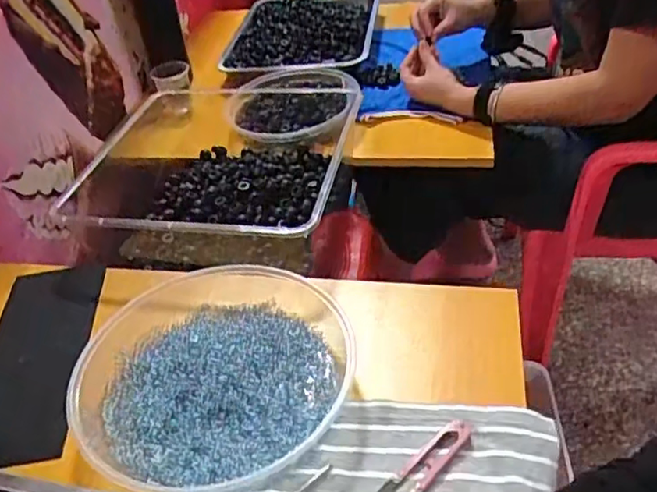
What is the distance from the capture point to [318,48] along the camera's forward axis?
114.6 centimetres

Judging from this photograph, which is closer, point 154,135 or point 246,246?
point 246,246

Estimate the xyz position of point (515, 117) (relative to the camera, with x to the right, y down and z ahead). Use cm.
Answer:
(26.6, -18.4, 88.0)

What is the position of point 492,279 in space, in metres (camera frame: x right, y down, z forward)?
(0.364, 0.074, 1.370)

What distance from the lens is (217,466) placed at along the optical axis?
17.66 inches

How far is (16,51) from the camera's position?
2.498 ft

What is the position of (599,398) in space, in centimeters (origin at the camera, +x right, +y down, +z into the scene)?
(48.5, 27.2, 111.1)

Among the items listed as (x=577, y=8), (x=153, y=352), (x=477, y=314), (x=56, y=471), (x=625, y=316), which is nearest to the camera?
(x=56, y=471)

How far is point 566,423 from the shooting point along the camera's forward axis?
3.538 ft

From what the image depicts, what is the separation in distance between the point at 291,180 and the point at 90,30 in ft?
1.406

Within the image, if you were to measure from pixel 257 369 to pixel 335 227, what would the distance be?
0.305 meters

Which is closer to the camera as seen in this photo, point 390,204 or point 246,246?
point 246,246

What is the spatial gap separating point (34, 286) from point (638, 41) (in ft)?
2.423

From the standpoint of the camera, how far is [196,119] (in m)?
1.035

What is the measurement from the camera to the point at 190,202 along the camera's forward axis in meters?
0.768

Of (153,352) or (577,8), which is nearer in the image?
(153,352)

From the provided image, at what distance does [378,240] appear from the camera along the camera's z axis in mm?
1051

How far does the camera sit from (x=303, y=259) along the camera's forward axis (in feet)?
2.272

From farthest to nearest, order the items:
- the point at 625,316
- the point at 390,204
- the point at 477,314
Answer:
the point at 625,316 > the point at 390,204 > the point at 477,314

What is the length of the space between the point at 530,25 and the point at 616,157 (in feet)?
1.200

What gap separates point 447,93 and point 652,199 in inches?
12.97

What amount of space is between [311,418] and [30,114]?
0.587 metres

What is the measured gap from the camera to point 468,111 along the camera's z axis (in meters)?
0.905
